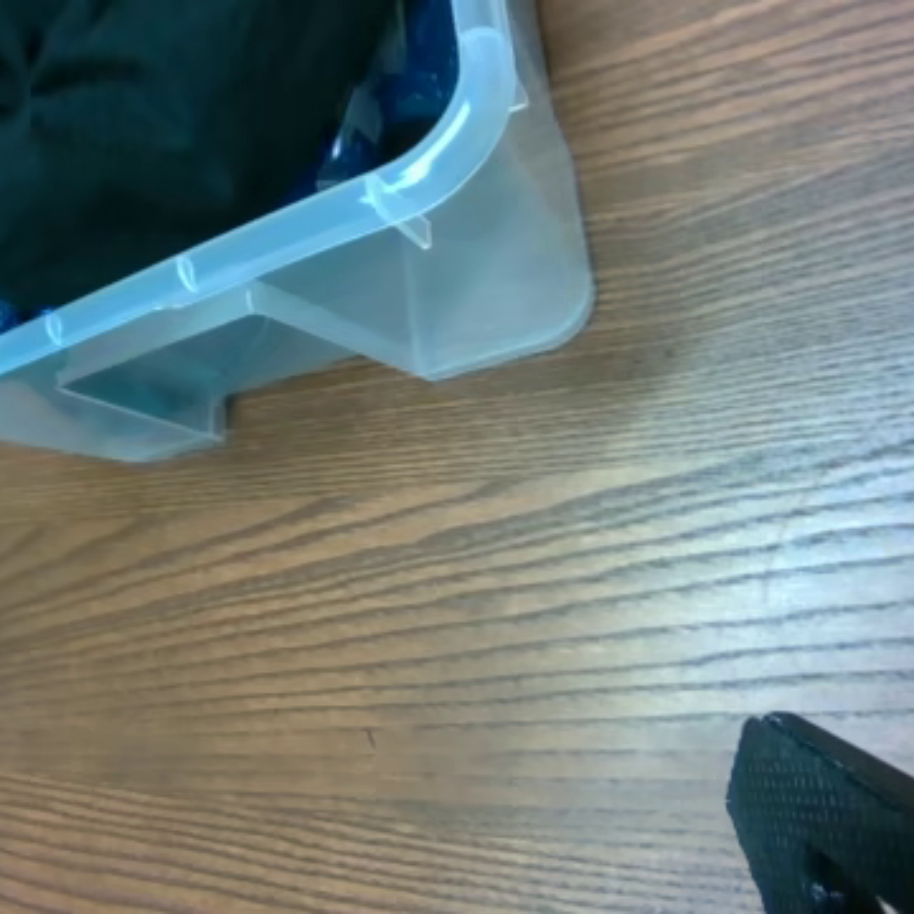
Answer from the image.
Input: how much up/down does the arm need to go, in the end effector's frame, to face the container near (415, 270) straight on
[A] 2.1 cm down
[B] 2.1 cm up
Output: B
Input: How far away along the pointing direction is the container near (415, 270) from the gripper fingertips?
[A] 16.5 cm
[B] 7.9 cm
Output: A
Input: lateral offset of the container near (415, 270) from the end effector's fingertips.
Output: 1.8 cm right
